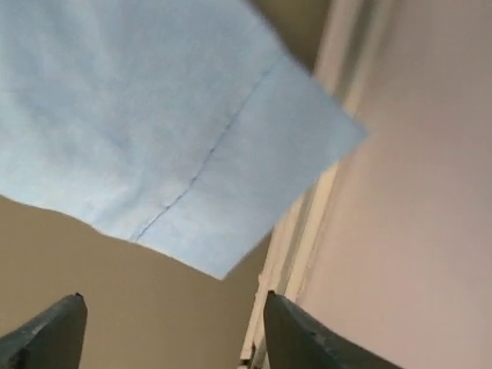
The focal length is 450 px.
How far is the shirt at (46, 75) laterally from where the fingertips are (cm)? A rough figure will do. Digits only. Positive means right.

-5

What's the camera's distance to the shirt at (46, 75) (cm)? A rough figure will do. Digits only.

17

